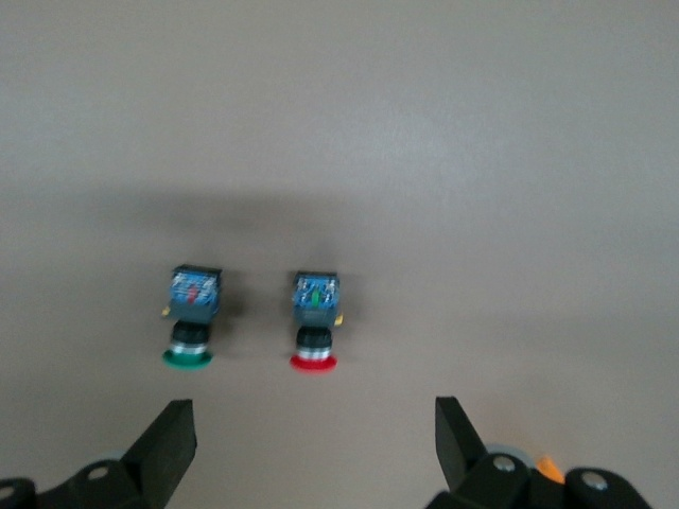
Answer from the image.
[request] Copying the photo's arrangement of the red button at pixel column 314, row 319 and the green button at pixel column 191, row 316 onto a shelf, which side would the red button at pixel column 314, row 319 occupy, right or left?
[reply] right
[request] If the camera image is displayed rotated a half-turn, which side, right or left, would the green button at pixel column 191, row 316 be on relative to the red button at pixel column 314, row 319?
[reply] right
